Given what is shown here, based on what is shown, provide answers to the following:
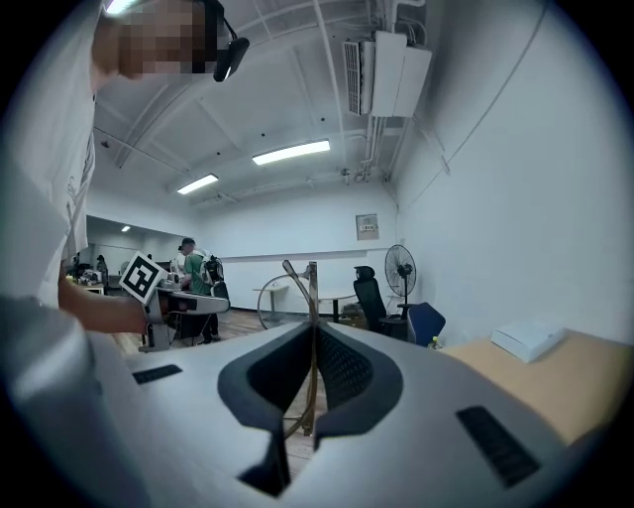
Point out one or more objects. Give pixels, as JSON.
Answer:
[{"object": "glasses", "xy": [312, 284]}]

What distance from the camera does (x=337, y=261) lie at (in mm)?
3175

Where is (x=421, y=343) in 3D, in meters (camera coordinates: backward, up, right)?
(-0.811, -0.674, 0.730)

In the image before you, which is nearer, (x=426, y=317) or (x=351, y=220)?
(x=426, y=317)

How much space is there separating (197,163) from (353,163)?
341.3 cm

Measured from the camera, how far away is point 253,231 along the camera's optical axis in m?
3.585

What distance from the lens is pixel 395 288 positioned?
2244 millimetres

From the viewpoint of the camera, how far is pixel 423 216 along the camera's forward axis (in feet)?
6.190

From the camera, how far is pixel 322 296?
6.474 feet

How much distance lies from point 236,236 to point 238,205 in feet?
2.835

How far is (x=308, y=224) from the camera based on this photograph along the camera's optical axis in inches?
130.87

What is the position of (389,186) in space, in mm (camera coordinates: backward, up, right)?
(-3054, 1394, 1648)

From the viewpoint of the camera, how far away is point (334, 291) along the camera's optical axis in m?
2.175

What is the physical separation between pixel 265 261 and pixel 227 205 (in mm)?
2107

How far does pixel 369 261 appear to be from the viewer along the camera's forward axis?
3041 millimetres

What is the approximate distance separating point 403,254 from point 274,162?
2.964 meters

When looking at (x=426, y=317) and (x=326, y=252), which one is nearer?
(x=426, y=317)

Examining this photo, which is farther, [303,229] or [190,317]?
[303,229]
